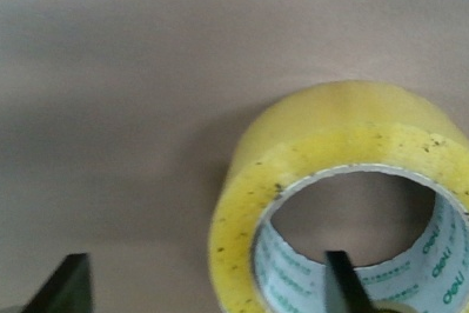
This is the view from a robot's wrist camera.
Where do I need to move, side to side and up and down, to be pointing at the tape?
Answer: Right 0.096 m / down 0.009 m.
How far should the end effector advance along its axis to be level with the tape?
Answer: 0.006 m.
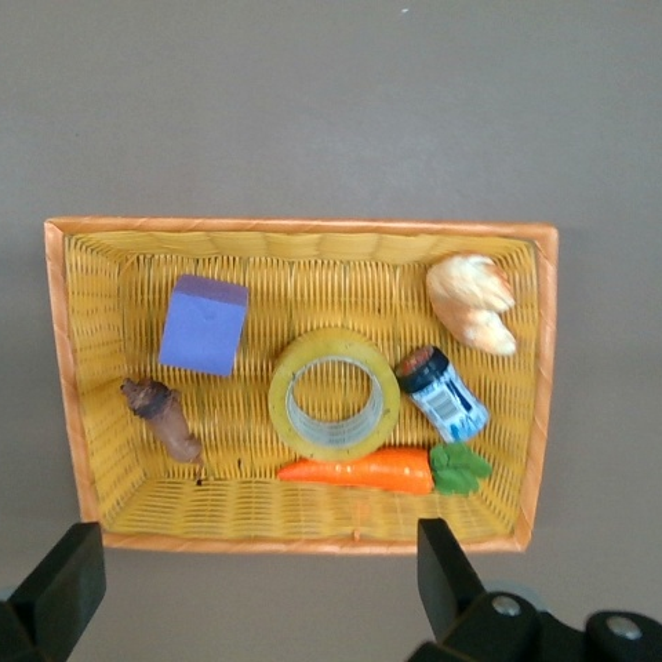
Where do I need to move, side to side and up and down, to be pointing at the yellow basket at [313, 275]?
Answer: Right 0.029 m / up 0.075 m.
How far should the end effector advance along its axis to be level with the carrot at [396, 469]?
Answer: 0.307 m.
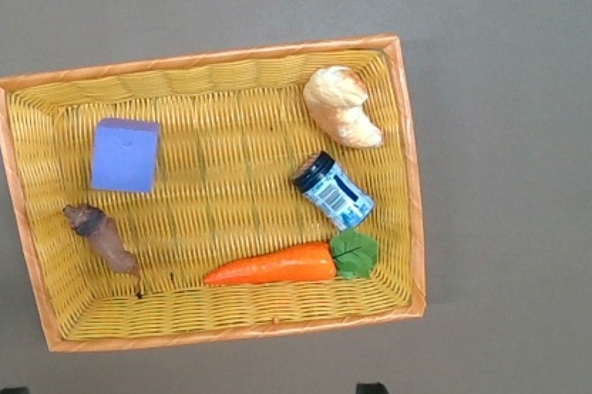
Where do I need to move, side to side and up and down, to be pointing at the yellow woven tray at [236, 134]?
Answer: Right 0.020 m / up 0.072 m.
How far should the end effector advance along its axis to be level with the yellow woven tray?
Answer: 0.439 m.
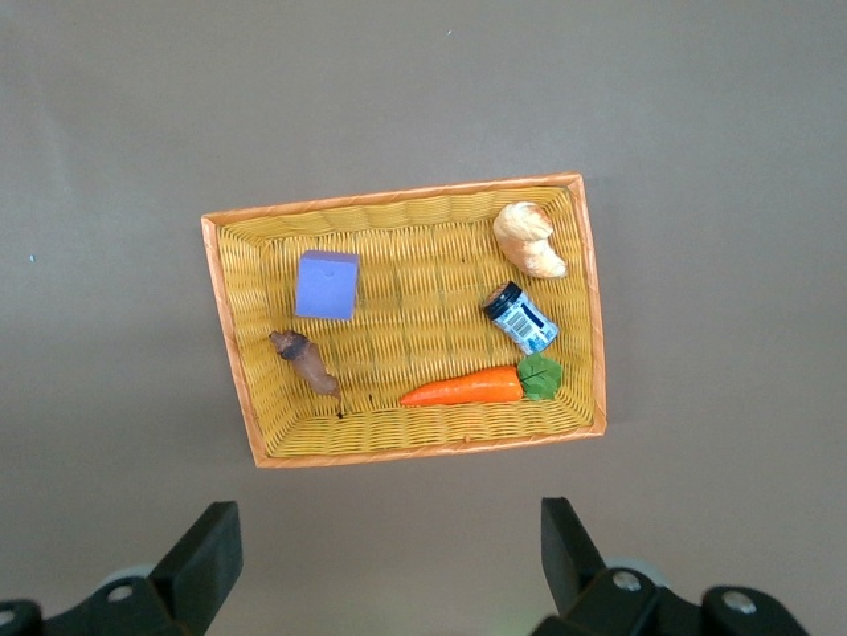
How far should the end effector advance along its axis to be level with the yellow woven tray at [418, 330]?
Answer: 0.443 m.
